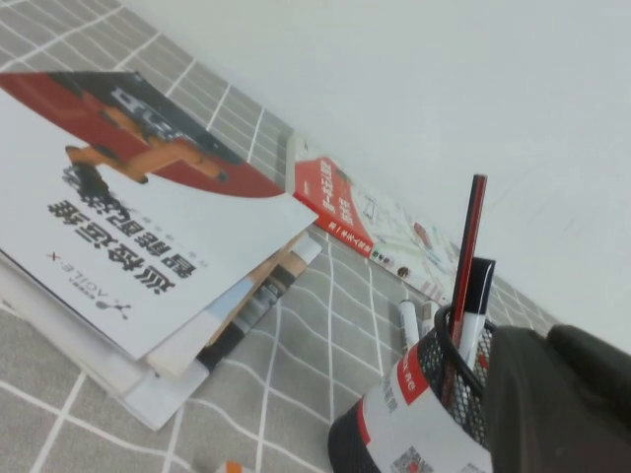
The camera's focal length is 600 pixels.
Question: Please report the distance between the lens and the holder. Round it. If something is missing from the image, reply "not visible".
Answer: 30 cm.

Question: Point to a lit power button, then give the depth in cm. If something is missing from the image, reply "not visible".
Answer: not visible

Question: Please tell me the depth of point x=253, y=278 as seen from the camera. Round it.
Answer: 39 cm.

